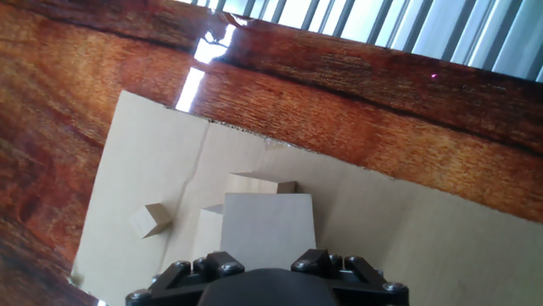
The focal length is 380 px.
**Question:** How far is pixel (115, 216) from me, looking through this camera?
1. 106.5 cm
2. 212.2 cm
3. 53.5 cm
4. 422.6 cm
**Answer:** 3.

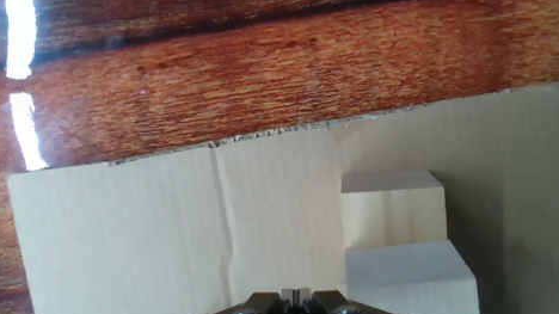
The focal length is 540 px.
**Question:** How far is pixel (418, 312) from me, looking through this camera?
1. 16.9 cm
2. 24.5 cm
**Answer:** 2.

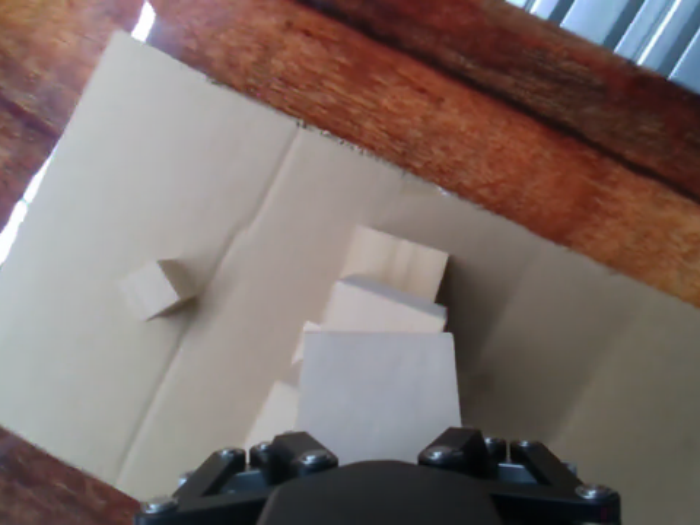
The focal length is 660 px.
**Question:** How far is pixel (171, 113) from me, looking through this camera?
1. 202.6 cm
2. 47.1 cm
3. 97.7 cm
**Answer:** 2.

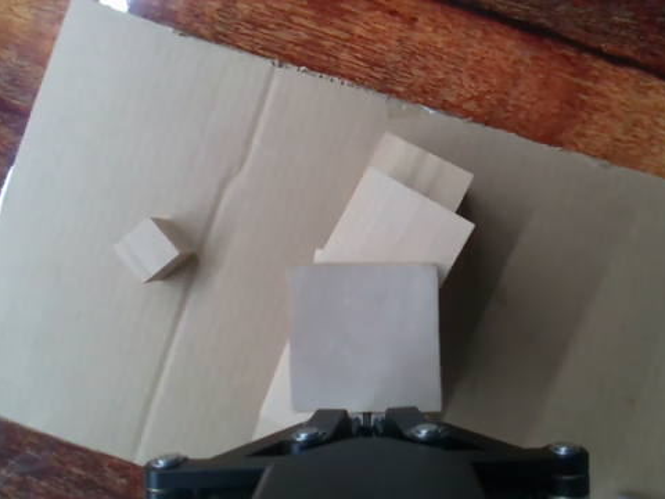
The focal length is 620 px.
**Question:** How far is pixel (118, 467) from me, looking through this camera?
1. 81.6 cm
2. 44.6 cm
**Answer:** 2.

